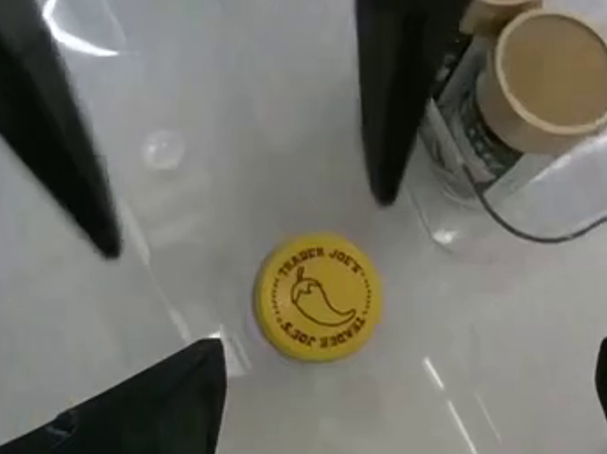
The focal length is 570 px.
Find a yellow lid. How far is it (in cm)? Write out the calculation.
Pixel: (319, 298)
Endpoints: (317, 233), (317, 361)
Size in pixels = 361 - 233 = 128 px
Physical size ≈ 4.9 cm
Depth = focal length * physical size / size in pixels = 570 * 4.9 / 128 = 21.8 cm
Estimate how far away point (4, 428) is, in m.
0.292
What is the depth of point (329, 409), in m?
0.315
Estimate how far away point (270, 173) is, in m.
0.333
